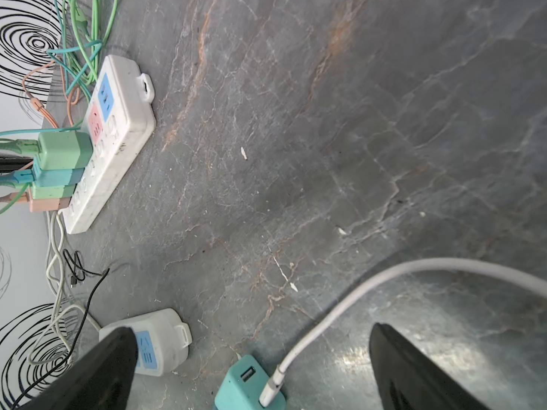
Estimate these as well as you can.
> If I want the jaws centered on the plug at (249, 397) vertically in the wrist view, how far up or down do I go, in centimetres? Number only. Positive means up.
-9.7
> Is the gripper going to be short of the plug at (249, 397) even after moving 1 cm in the direction it points? Return a boolean.
true
